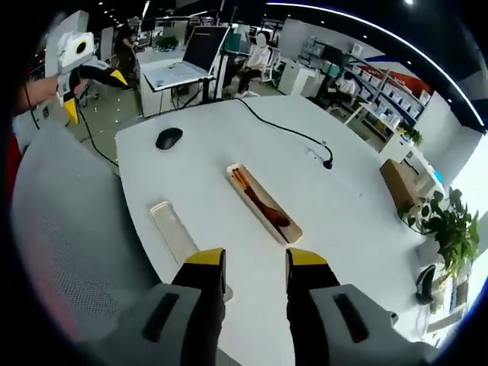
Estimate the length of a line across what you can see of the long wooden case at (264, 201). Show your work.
Real span ≈ 5.6 cm
Edges: (254, 212), (271, 196)
Apparent span = √((271 - 254)² + (212 - 196)²) = 23 px
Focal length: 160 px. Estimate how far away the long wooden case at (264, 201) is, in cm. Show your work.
Distance = focal length × real span / apparent span = 160 × 5.6 / 23 = 39.0 cm
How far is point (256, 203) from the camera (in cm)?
36.3
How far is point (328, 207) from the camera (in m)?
0.42
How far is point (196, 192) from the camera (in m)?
0.36
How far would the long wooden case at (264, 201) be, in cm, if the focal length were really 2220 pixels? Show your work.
Distance = focal length × real span / apparent span = 2220 × 5.6 / 23 = 540.5 cm
